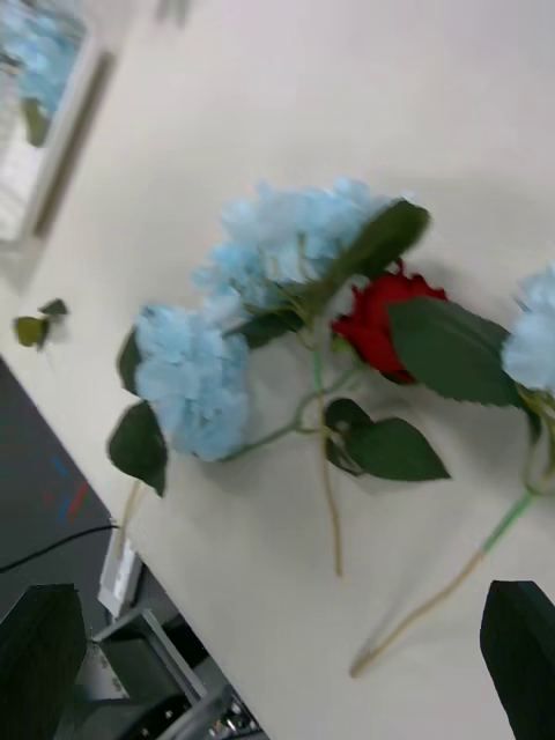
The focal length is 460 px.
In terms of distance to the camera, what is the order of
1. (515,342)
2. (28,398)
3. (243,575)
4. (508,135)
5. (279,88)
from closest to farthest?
(515,342) < (508,135) < (243,575) < (279,88) < (28,398)

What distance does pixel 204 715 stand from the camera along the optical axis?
1.973 ft

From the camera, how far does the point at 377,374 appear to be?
13.58 inches

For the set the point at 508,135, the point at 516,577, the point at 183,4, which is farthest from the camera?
the point at 183,4

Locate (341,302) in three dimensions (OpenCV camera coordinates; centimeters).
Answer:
(5.3, -5.2, 34.3)

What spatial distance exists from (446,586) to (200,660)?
0.510 m

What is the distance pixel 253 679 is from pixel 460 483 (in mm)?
244

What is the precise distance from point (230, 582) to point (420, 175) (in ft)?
1.231

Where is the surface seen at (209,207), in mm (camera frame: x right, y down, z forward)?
(-67, -177, 490)

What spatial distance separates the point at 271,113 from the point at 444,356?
0.343 m

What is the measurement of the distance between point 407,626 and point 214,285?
0.922ft

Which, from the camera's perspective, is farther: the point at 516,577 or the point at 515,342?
the point at 516,577

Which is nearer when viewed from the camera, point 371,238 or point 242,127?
point 371,238

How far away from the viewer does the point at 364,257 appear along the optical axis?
28.4cm

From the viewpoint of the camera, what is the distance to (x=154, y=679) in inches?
23.81

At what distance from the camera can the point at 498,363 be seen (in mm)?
224

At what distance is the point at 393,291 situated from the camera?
0.279 m

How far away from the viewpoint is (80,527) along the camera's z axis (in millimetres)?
1873

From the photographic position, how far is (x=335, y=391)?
0.364 m

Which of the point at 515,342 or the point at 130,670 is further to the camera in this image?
the point at 130,670

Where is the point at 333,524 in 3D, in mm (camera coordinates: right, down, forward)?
(48, 118, 349)

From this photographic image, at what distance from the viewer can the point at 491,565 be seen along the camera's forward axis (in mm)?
282

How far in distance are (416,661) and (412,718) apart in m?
0.036
